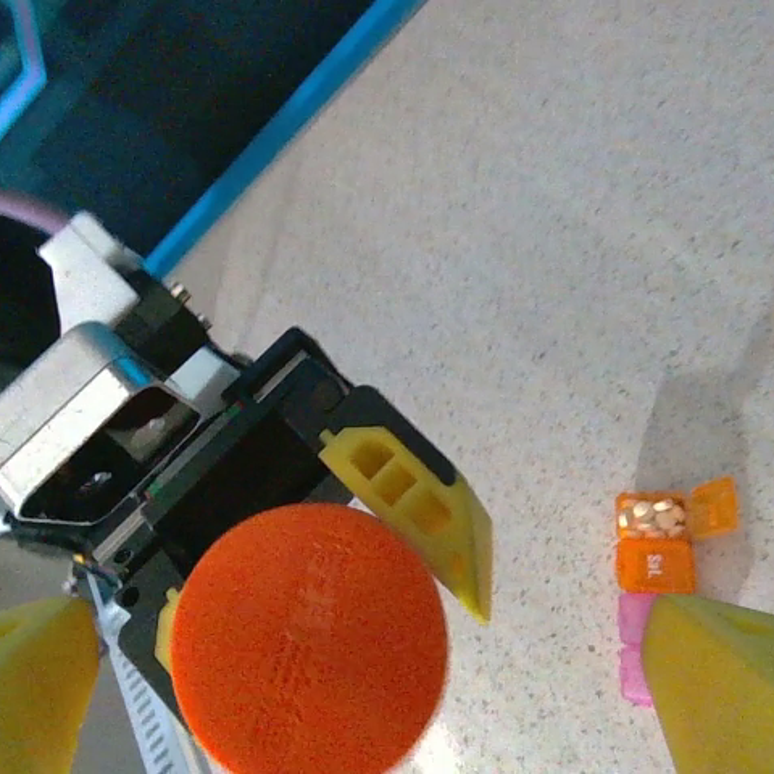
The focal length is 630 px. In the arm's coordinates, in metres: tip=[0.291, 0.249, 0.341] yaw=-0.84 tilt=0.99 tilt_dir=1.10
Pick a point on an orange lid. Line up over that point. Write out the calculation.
Orange lid: at (308, 640)
Where the gripper would land: (419, 635)
Error right in the picture ~ -0.018 m
Error up in the picture ~ 0.000 m
Picture right, in the arm's axes = (cos(yaw), sin(yaw)) = (cos(-0.84), sin(-0.84)) = (0.667, -0.745)
Picture up, in the arm's axes = (-sin(yaw), cos(yaw)) = (0.745, 0.667)
Move = error right * picture right + error up * picture up = -0.018 * (0.667, -0.745) + 0.000 * (0.745, 0.667) = (-0.012, 0.013) m
Target = tip + move = (0.291, 0.249) + (-0.012, 0.013) = (0.279, 0.262) m
Distance to move = sqrt((-0.012)**2 + 0.013**2) = 0.018 m
Lined up before moving (within 0.02 m)? 0.018 < 0.02, so yes
